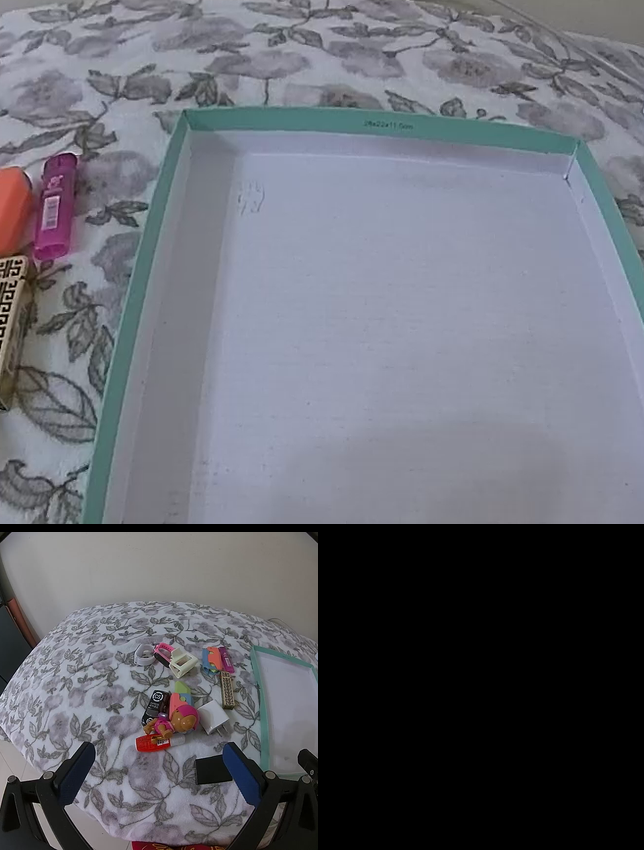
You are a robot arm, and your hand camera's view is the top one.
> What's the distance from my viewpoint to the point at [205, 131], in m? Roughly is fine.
approximately 0.33 metres
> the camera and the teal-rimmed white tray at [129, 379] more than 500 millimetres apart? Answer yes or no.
no
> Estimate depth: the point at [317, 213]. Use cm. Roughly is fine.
approximately 31 centimetres
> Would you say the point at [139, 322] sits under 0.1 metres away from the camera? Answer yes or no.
no
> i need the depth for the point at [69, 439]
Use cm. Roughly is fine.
approximately 22 centimetres
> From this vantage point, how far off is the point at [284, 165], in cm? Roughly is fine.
approximately 34 centimetres
